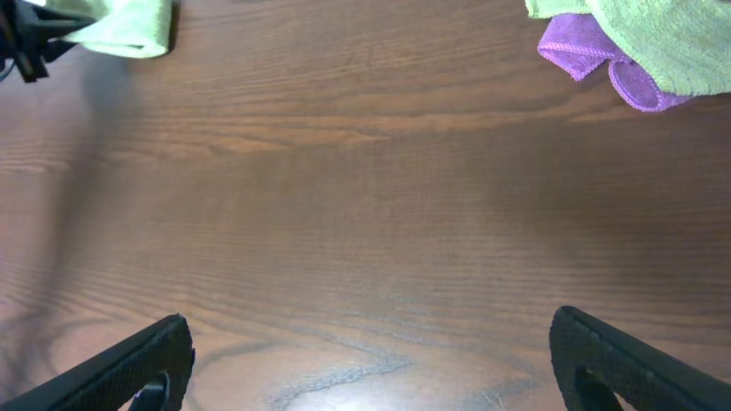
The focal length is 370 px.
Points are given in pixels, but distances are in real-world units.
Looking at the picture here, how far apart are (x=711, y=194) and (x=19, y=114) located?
2.901ft

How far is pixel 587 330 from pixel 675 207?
217 millimetres

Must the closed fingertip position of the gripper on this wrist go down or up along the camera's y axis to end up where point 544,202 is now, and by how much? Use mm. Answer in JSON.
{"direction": "up", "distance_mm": 36}

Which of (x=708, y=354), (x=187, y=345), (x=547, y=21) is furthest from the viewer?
(x=547, y=21)

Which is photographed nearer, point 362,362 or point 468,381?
point 468,381

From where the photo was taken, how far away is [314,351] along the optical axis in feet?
0.939

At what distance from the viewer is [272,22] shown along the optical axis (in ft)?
1.452

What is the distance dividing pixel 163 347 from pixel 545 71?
1.036 ft

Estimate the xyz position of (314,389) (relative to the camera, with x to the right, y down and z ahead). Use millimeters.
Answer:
(-36, 139, 276)

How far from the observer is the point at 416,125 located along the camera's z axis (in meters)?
0.321

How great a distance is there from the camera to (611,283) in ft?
0.755

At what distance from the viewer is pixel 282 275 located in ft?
1.047

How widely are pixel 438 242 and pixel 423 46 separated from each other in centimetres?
19.0

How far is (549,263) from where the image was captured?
247 mm

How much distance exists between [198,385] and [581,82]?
396 millimetres

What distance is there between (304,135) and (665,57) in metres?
0.282

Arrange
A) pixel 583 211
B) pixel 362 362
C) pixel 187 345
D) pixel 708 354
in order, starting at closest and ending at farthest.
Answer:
pixel 187 345, pixel 708 354, pixel 583 211, pixel 362 362

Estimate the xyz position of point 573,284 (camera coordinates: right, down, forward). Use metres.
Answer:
(0.137, 0.052, 0.238)

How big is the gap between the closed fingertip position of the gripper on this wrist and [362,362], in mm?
193

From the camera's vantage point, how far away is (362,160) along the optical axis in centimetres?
32.9

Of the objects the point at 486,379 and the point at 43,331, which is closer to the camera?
the point at 486,379

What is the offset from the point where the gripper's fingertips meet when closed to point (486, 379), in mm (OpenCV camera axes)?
(80, 79, 143)

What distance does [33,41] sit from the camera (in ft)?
1.425

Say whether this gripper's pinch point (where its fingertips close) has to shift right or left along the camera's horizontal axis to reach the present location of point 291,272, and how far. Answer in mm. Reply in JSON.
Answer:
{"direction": "left", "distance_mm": 60}

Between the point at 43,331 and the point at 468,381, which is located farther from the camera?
the point at 43,331

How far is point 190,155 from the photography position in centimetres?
41.6

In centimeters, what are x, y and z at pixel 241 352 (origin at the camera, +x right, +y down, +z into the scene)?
(-10.1, 12.4, 31.0)
